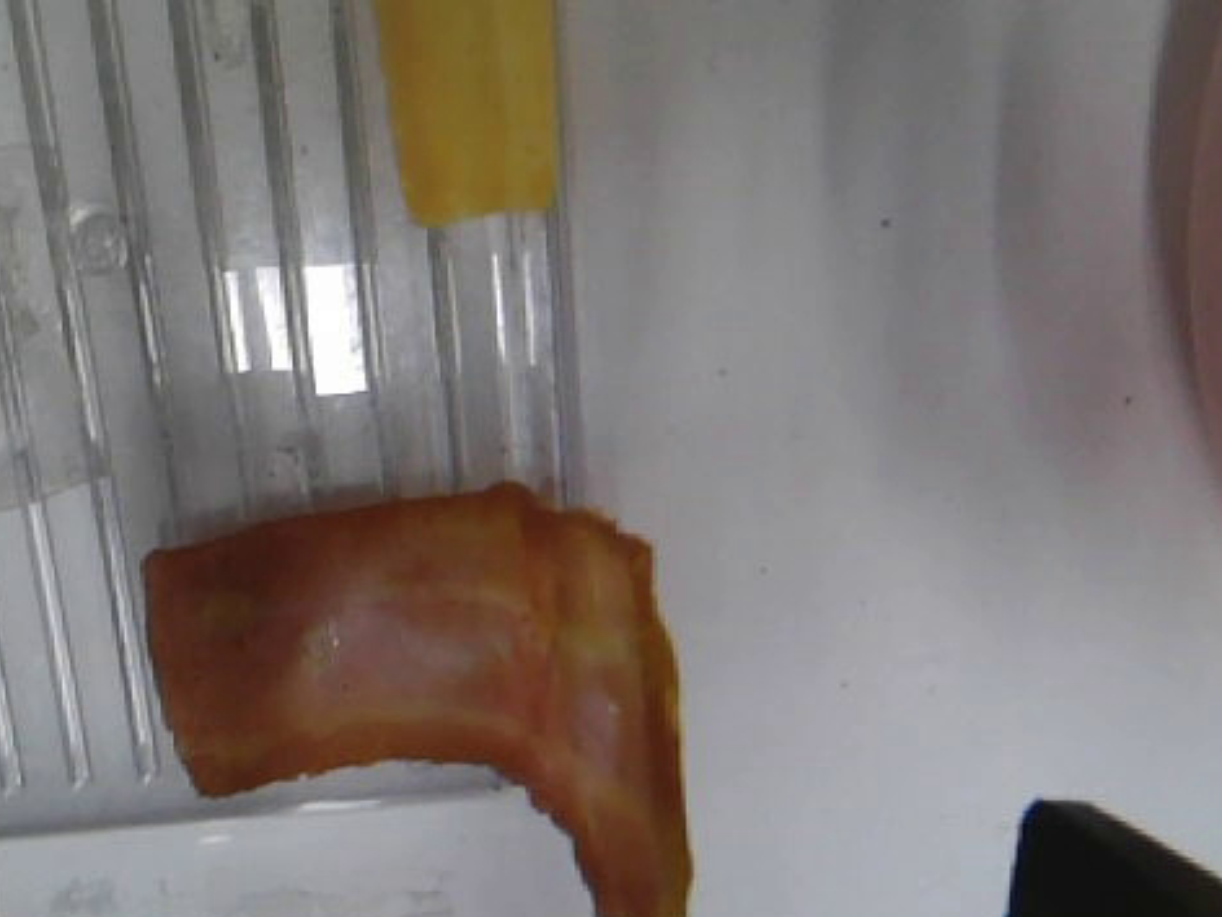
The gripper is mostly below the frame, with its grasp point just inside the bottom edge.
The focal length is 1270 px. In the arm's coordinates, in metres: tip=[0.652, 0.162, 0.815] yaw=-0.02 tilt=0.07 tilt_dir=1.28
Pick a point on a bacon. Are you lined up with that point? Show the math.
Bacon: at (480, 628)
Where the gripper would land: (482, 633)
Error right in the picture ≈ 0.000 m
Error up in the picture ≈ 0.000 m
Picture right, in the arm's axes = (cos(yaw), sin(yaw)) = (cos(-0.02), sin(-0.02)) = (1.000, -0.020)
Picture up, in the arm's axes = (-sin(yaw), cos(yaw)) = (0.020, 1.000)
Move = error right * picture right + error up * picture up = 0.000 * (1.000, -0.020) + 0.000 * (0.020, 1.000) = (0.000, 0.000) m
Goal = tip + move = (0.652, 0.162) + (0.000, 0.000) = (0.652, 0.162) m
Length of the move = sqrt(0.000^2 + 0.000^2) = 0.000 m
Lined up (within 0.02 m)? 0.000 < 0.02, so yes
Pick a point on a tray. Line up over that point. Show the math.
Tray: at (161, 317)
Where the gripper would land: (482, 633)
Error right in the picture ≈ -0.049 m
Error up in the picture ≈ 0.043 m
Picture right, in the arm's axes = (cos(yaw), sin(yaw)) = (cos(-0.02), sin(-0.02)) = (1.000, -0.020)
Picture up, in the arm's axes = (-sin(yaw), cos(yaw)) = (0.020, 1.000)
Move = error right * picture right + error up * picture up = -0.049 * (1.000, -0.020) + 0.043 * (0.020, 1.000) = (-0.048, 0.044) m
Goal = tip + move = (0.652, 0.162) + (-0.048, 0.044) = (0.604, 0.206) m
Length of the move = sqrt((-0.048)^2 + 0.044^2) = 0.065 m
Already lined up (within 0.02 m)? 0.065 >= 0.02, so no
